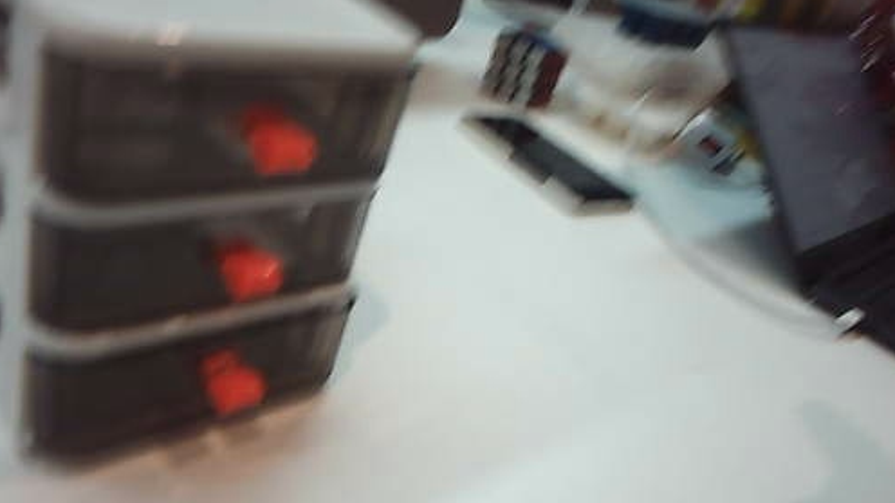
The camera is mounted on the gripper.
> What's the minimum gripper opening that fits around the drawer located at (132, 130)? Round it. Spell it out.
Four centimetres
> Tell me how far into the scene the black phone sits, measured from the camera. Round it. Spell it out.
Sixty-nine centimetres
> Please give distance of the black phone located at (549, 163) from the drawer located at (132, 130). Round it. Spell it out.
Forty-eight centimetres
